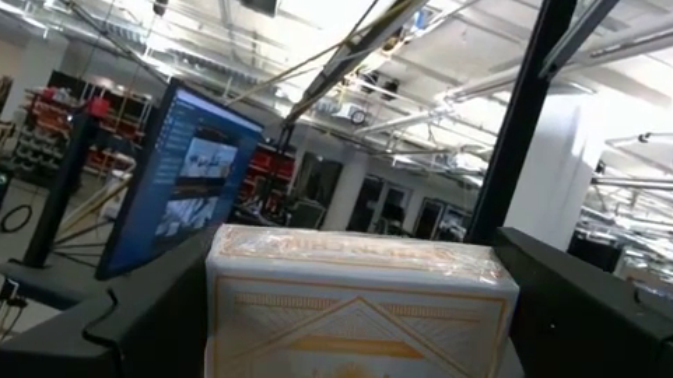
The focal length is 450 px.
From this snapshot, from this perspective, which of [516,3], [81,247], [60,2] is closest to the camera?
[81,247]

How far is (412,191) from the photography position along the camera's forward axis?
545.9 centimetres

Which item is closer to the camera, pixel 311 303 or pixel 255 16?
pixel 311 303

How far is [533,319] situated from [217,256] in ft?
0.205

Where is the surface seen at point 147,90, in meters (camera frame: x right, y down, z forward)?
(-2.218, -1.156, 5.150)

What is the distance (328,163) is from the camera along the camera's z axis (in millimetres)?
5375

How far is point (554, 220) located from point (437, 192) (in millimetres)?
2248

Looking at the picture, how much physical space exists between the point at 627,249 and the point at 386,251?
17.978 ft

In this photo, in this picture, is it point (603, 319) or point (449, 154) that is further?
point (449, 154)

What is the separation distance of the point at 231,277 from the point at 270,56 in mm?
5181

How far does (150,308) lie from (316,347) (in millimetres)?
38

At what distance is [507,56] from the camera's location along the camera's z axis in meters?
3.598

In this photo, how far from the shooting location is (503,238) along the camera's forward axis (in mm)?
103

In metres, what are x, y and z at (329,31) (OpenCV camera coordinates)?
(-0.068, -1.423, 4.032)

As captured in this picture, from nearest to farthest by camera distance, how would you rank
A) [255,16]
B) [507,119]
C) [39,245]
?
[507,119], [39,245], [255,16]

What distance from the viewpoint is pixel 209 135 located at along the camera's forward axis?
1092 mm

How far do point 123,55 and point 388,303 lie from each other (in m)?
5.725

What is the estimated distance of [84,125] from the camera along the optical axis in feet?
3.577

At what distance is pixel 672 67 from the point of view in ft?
9.258

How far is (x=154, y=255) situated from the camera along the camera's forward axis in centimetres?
107.4

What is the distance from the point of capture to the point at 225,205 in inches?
56.26

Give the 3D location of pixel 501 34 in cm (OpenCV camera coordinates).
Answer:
(116.6, -109.8, 320.6)

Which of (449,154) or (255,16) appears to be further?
(449,154)
